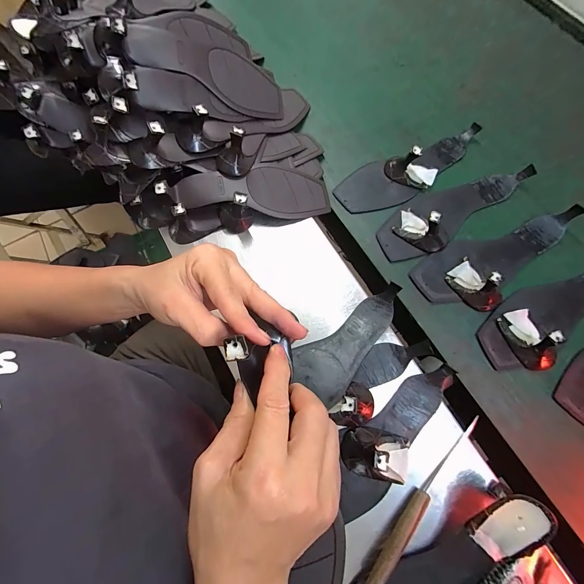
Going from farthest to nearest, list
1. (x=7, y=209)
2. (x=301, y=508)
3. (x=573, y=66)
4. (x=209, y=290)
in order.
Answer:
1. (x=7, y=209)
2. (x=573, y=66)
3. (x=209, y=290)
4. (x=301, y=508)

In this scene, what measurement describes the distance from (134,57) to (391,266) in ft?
1.375

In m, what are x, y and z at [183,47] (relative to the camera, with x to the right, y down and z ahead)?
(-0.137, -0.310, 0.384)

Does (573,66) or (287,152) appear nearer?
(287,152)

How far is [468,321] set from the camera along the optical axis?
38.9 cm

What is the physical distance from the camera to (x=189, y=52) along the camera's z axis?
0.387m

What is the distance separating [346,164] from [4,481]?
493 millimetres

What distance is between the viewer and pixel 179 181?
0.410 meters

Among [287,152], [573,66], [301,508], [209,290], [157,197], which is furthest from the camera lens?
[573,66]

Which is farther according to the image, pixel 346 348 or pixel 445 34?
pixel 445 34

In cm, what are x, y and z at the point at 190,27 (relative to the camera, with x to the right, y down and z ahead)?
(-12.9, -33.8, 38.8)

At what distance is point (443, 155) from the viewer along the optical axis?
469 millimetres

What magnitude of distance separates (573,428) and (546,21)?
0.709 metres

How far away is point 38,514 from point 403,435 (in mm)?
309

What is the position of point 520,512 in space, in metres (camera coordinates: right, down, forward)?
(0.206, 0.199, 0.274)

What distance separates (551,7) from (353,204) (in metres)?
0.560

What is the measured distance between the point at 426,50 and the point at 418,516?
2.337 feet

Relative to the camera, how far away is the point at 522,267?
41.0 cm

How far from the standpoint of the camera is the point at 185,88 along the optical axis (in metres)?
0.389

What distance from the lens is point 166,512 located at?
0.208 meters

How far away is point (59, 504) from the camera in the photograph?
0.165m

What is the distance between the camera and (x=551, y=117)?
0.481 metres
